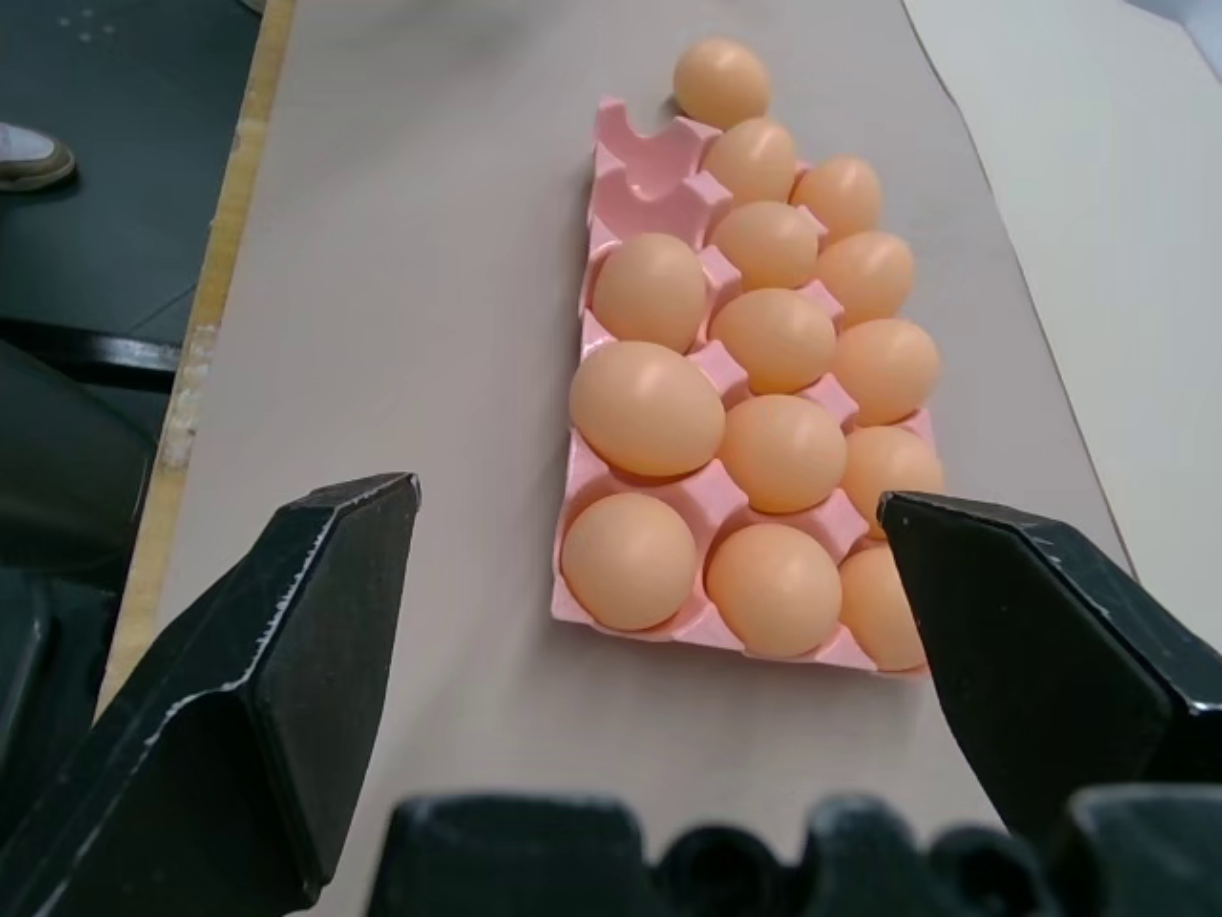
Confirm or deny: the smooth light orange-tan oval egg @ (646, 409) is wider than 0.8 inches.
Yep.
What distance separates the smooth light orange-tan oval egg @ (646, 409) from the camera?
Roughly 8.7 inches.
